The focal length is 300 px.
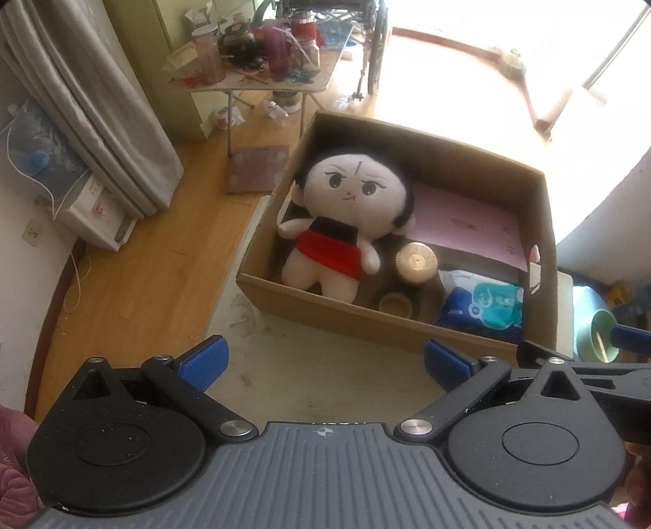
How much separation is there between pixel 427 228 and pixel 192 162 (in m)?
1.139

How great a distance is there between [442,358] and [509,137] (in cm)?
162.2

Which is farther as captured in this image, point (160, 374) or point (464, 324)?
point (464, 324)

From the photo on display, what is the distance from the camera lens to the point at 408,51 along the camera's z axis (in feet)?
5.128

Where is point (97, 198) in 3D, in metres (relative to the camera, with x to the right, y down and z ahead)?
(-0.755, -0.246, 0.780)

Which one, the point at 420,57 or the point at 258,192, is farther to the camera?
the point at 420,57

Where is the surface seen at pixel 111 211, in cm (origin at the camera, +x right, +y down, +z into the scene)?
(-75.6, -21.7, 87.0)

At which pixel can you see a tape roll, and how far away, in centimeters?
(394,304), 34.6 centimeters

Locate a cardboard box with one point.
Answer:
(349, 309)

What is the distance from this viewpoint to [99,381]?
75 mm

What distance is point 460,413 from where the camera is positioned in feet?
0.218

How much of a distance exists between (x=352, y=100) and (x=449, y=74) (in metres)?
0.758

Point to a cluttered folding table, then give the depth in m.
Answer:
(260, 77), 0.687 m

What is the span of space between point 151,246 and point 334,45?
94.1 centimetres

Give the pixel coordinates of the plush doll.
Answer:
(346, 227)

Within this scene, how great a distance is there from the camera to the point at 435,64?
150.3 centimetres

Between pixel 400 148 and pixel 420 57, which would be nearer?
pixel 400 148

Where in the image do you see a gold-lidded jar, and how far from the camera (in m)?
(414, 265), 0.330 m

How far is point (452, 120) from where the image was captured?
1.282 meters

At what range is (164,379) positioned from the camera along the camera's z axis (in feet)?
0.261

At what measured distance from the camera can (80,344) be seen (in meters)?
0.845

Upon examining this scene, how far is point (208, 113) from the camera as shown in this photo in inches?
43.88
